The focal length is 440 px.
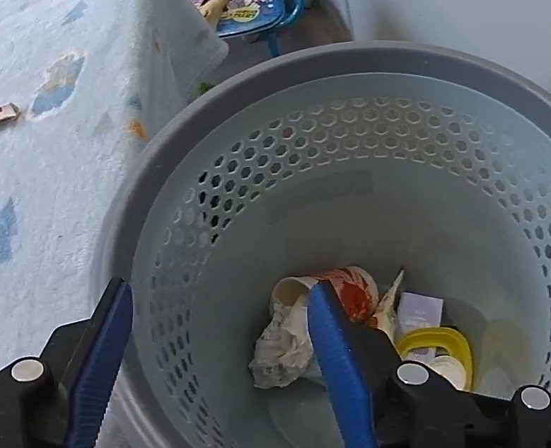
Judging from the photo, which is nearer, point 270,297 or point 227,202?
point 227,202

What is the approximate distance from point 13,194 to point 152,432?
0.211m

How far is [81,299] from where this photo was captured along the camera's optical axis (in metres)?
0.210

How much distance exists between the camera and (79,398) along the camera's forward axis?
0.075 m

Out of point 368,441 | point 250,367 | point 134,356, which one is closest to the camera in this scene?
point 368,441

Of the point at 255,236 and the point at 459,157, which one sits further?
the point at 255,236

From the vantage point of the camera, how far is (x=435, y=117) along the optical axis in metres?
0.262

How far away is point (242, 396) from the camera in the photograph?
0.347m

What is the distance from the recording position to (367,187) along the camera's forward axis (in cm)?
32.8

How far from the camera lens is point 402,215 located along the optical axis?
0.342 m

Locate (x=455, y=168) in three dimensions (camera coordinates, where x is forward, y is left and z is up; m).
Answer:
(0.283, -0.126, 0.035)

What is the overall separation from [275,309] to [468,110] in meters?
0.221

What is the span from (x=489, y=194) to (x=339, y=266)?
0.522 feet

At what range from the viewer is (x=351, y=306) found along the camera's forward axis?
36.1cm

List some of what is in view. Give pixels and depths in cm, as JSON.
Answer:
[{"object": "basket", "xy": [362, 74], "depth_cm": 25.3}]

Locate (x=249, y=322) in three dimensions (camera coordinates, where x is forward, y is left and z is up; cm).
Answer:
(36.3, 2.1, -8.4)

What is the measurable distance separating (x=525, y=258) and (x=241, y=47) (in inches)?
36.58

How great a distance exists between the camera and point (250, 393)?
36.1 cm
